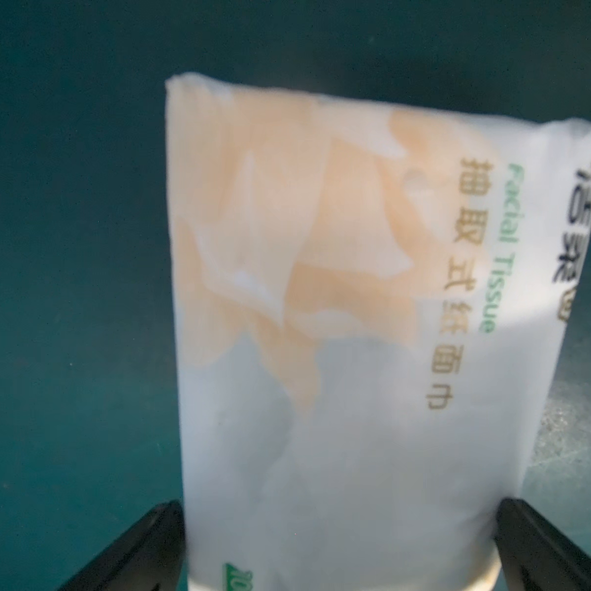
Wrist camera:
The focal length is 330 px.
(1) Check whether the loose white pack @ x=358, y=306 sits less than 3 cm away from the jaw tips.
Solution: No.
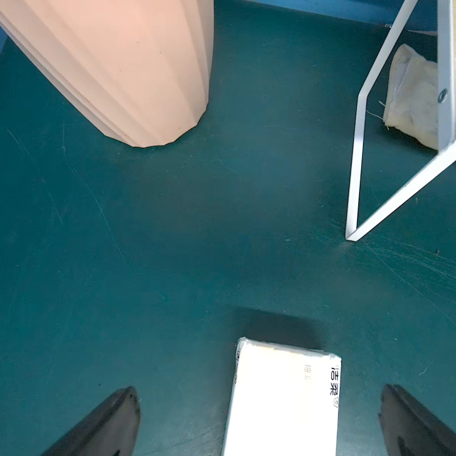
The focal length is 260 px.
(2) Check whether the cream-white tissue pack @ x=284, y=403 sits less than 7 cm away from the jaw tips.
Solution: No.
